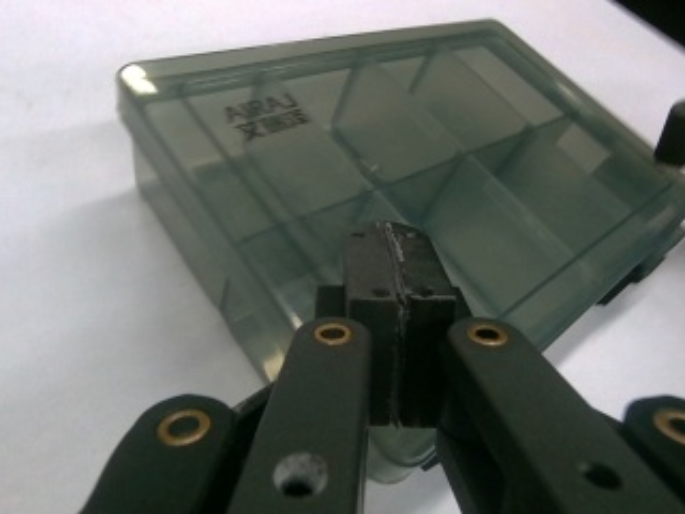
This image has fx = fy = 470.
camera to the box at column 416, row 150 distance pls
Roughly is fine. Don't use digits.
seventeen centimetres
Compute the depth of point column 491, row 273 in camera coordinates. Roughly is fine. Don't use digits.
eighteen centimetres
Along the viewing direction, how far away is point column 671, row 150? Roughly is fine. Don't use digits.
nineteen centimetres
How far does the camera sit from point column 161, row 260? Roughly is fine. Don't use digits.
sixteen centimetres
